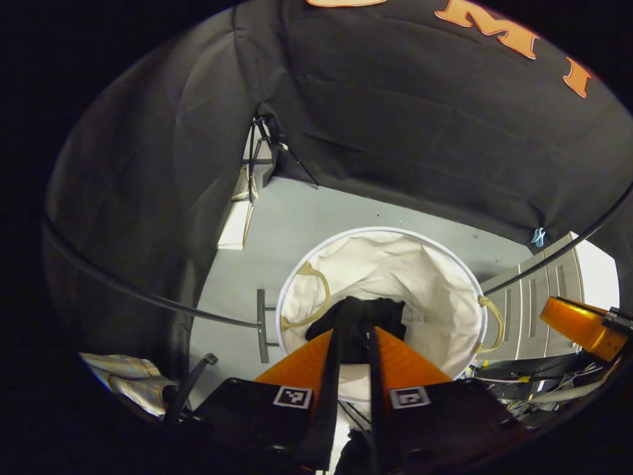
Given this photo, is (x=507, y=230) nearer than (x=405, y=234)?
No

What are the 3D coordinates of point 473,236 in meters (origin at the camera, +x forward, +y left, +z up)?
(0.913, -0.839, 0.009)

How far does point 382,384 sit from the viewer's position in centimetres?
6.7

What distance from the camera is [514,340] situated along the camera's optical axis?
0.377 m

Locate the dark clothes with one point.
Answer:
[356, 320]

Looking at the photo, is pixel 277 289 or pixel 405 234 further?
pixel 277 289

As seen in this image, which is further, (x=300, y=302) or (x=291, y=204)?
(x=291, y=204)

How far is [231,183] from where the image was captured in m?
0.840

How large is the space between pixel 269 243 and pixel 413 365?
85.9cm

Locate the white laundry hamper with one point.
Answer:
[461, 290]

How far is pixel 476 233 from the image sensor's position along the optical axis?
919 millimetres

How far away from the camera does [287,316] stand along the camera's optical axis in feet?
1.133

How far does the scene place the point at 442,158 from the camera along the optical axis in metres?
0.703

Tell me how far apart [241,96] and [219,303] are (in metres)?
0.889

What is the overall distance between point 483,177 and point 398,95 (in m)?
0.533

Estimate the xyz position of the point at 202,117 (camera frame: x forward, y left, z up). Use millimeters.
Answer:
(503, 398, 433)

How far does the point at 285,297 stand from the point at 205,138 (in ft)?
2.113

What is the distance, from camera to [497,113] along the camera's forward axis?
39.3 centimetres

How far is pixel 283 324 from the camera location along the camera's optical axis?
12.79 inches
